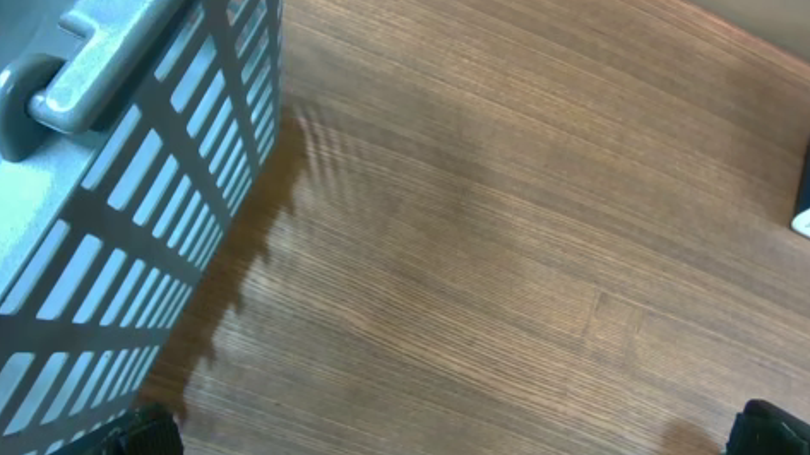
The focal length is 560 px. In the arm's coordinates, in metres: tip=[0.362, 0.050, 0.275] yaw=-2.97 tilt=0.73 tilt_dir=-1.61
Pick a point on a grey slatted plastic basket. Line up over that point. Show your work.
Grey slatted plastic basket: at (36, 207)
Going straight down, the gripper lands at: (376, 392)
Gap right in the image ≈ -0.080 m
Gap up in the image ≈ 0.040 m
Image right, in the arm's axes = (cos(yaw), sin(yaw)) = (cos(-2.97), sin(-2.97)) = (-0.985, -0.171)
Image up, in the arm's axes = (-sin(yaw), cos(yaw)) = (0.171, -0.985)
Move = gap right · image right + gap up · image up = -0.080 · (-0.985, -0.171) + 0.040 · (0.171, -0.985) = (0.086, -0.026) m
New position = tip + move = (0.362, 0.050) + (0.086, -0.026) = (0.448, 0.024) m
Length of the move = √(0.086² + (-0.026)²) = 0.090 m
Already lined up (within 0.02 m)? 0.090 ≥ 0.02, so no
